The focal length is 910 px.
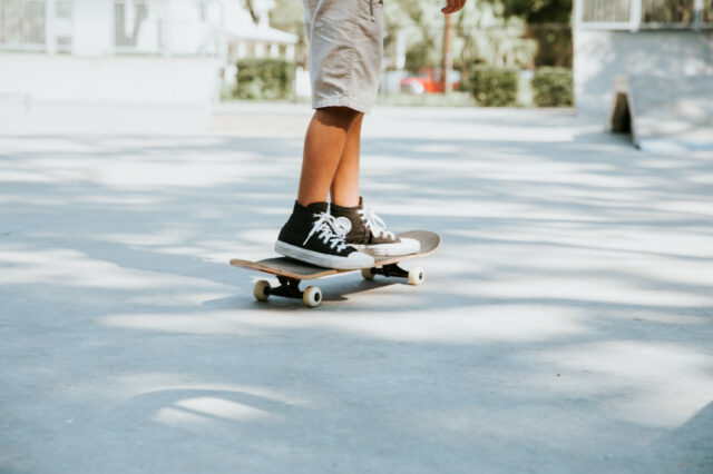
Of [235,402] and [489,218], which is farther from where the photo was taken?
[489,218]

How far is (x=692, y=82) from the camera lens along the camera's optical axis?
1259 centimetres

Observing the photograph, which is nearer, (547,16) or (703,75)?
(703,75)

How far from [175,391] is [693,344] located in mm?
1460

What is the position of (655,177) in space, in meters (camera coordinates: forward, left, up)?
(7.38, -2.42, 0.48)

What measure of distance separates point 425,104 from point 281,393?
23902 millimetres

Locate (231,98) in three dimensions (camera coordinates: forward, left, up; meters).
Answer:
(27.25, 3.74, 4.14)

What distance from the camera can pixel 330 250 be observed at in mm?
3176

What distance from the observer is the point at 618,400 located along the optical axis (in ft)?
6.89

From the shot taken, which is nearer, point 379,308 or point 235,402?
point 235,402

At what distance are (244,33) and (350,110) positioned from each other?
141 ft

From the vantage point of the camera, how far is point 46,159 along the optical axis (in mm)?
8445

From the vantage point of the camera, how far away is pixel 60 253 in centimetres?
404

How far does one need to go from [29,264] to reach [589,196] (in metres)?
3.92

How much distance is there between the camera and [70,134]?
470 inches

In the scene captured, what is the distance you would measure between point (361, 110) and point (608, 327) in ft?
3.72

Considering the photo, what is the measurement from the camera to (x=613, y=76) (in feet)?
57.6

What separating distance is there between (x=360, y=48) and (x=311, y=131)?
1.12 ft

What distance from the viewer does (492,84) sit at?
86.0 feet

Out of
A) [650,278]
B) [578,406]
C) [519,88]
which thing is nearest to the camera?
[578,406]

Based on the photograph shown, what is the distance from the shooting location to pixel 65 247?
165 inches

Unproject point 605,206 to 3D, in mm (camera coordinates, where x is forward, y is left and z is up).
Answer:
(5840, -1594, 196)

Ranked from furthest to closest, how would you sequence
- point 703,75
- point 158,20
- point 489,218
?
point 158,20
point 703,75
point 489,218
